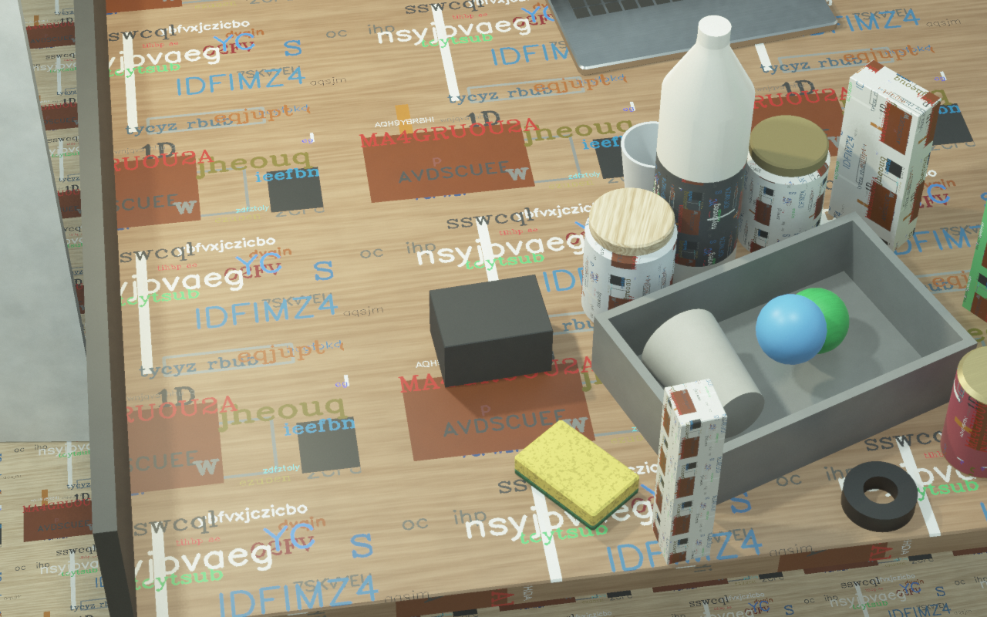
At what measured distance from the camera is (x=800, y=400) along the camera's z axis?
6.984ft

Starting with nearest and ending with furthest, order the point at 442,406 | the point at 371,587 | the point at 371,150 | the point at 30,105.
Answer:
the point at 371,587 → the point at 442,406 → the point at 371,150 → the point at 30,105

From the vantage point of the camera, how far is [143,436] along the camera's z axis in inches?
82.57

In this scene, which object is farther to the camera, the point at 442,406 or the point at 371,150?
the point at 371,150

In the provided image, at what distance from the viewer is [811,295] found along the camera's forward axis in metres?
2.137

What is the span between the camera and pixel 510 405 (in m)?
2.127

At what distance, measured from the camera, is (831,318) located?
2.126 meters

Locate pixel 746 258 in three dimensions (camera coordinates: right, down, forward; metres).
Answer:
(0.245, -0.048, 2.158)

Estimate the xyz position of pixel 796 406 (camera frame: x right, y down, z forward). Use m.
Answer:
(0.289, 0.094, 2.123)

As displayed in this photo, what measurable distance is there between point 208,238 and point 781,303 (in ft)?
1.968

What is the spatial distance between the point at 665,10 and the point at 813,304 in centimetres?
55.2

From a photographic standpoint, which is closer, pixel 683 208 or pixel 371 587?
pixel 371 587

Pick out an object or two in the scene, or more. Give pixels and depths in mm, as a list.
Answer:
- cup (701,358): 2064 mm
- box (688,470): 1904 mm

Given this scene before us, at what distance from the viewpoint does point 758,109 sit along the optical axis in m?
2.419

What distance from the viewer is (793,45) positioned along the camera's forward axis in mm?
2492

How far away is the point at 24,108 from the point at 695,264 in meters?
0.887

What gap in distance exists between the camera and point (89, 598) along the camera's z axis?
2.891 metres

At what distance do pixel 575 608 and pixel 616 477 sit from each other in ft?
2.888
